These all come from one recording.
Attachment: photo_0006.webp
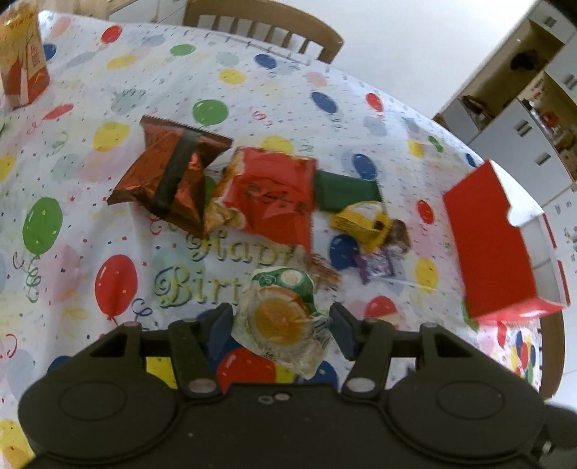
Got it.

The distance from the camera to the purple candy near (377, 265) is 24.7 cm.
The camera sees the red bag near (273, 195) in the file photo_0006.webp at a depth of 18.5 cm.
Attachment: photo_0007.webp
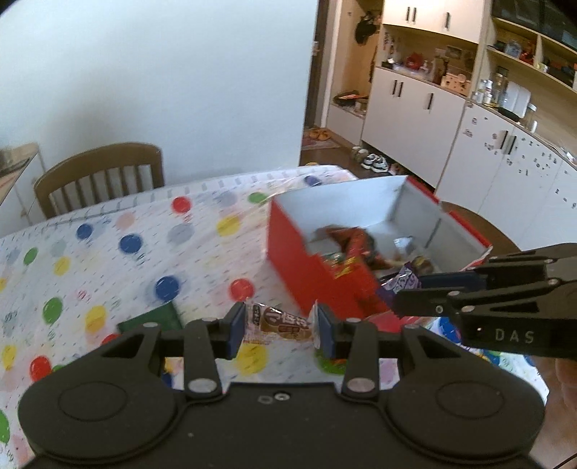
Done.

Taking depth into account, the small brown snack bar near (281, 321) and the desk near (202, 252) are 28.9 cm apart.
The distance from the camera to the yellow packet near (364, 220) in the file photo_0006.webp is 22.8 cm.
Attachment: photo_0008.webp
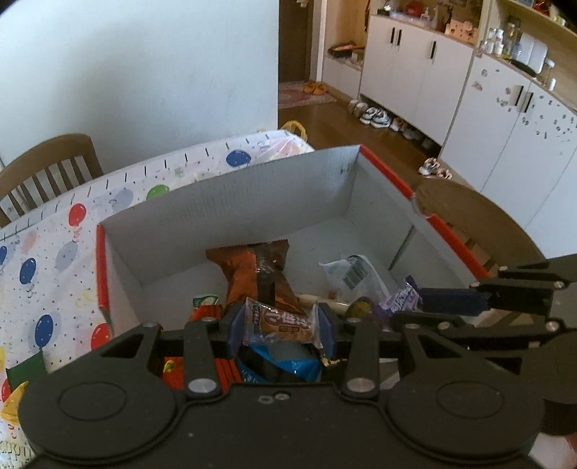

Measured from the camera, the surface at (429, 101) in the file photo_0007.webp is 161.4 cm away.
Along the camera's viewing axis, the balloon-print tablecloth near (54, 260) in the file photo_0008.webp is 28.5 cm out.
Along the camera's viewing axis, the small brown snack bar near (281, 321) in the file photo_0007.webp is 14.3 cm out.
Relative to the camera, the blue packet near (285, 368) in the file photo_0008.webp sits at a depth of 18.7 cm.
